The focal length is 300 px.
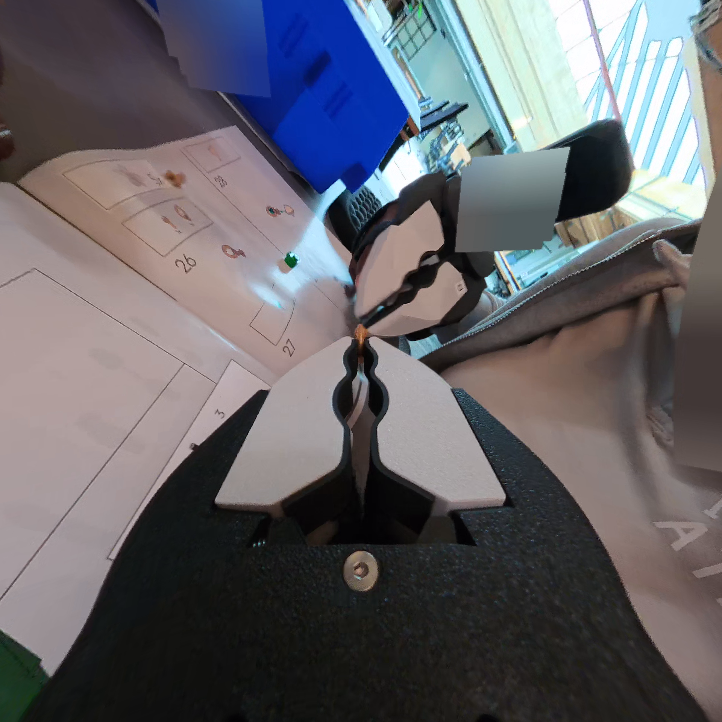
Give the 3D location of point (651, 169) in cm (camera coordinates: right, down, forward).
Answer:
(433.2, -286.3, 451.7)

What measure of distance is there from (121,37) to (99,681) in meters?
0.304

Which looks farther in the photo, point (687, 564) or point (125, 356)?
point (687, 564)

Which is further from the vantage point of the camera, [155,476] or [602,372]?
[602,372]

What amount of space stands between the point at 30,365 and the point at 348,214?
279 millimetres

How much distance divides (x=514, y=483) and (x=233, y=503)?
61 mm

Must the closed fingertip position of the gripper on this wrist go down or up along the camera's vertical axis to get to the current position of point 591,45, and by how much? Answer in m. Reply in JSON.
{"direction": "up", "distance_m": 4.335}

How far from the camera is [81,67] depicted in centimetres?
15.3

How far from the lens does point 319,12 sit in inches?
8.11

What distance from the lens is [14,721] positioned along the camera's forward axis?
63mm

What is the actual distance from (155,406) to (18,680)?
68 mm

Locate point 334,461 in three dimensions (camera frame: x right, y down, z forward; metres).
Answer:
(-0.006, 0.024, 0.073)

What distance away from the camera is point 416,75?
479.4 centimetres

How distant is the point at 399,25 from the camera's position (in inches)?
180.71

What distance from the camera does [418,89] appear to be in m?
4.711

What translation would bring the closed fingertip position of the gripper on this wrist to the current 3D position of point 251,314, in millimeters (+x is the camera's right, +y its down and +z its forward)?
(-60, -17, 22)

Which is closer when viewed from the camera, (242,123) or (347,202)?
(242,123)

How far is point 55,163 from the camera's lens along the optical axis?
11.5 centimetres

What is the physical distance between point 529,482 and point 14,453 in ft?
0.420

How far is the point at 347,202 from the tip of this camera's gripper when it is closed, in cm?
23.9

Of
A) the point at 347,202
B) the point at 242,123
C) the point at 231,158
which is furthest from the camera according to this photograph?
the point at 347,202

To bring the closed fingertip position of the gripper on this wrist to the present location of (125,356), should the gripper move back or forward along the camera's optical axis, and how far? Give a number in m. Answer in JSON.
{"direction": "back", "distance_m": 0.035}

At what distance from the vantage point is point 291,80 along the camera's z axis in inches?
9.25

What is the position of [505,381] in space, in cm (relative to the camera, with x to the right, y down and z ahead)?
(12.7, 1.8, 26.5)

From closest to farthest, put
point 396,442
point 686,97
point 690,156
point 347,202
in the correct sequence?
point 396,442 < point 347,202 < point 686,97 < point 690,156

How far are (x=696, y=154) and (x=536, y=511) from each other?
20.462 feet

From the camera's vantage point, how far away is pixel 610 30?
397.4cm
